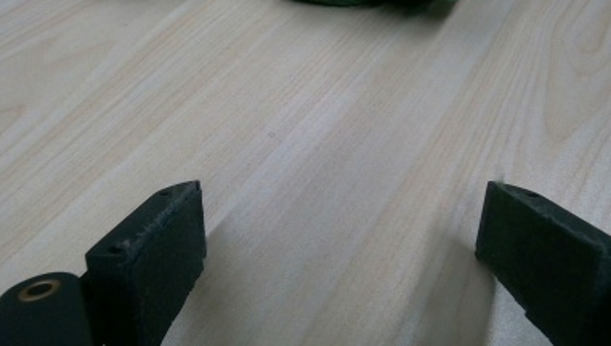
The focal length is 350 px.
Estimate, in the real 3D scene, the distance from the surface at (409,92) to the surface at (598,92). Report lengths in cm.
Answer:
7.3
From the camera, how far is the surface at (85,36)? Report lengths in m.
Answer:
0.149
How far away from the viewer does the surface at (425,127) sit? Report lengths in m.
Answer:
0.124
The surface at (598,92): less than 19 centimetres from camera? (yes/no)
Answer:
yes
